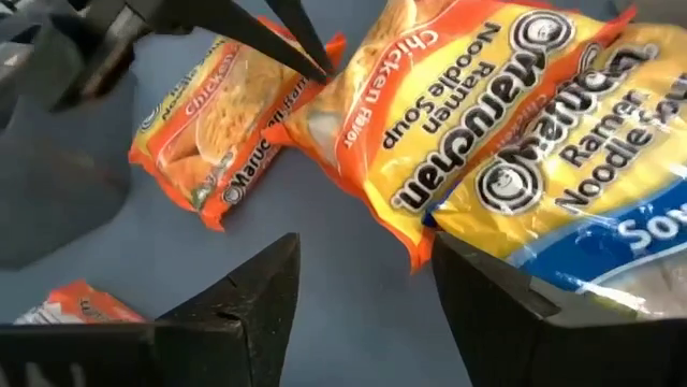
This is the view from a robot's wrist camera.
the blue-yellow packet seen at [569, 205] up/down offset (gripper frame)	up: 1.1 cm
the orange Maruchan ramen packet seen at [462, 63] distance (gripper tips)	9.0 cm
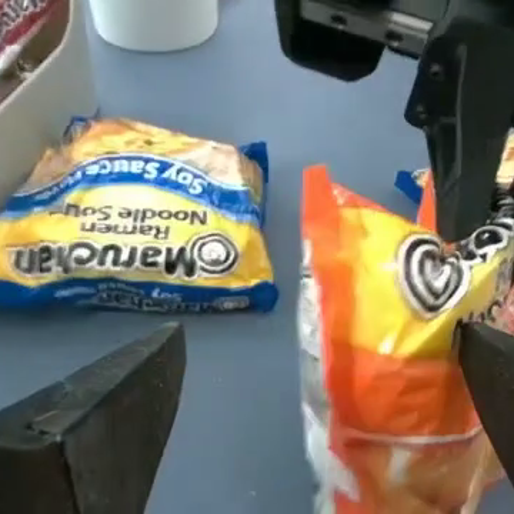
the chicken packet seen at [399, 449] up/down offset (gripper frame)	down: 2.5 cm
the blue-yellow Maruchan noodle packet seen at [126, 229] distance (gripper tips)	12.8 cm
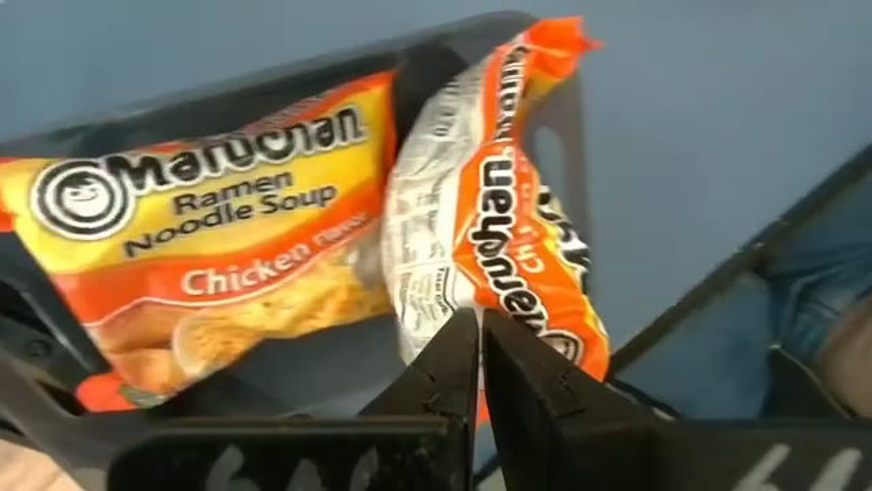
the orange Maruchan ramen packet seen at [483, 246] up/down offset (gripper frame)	up: 1.8 cm
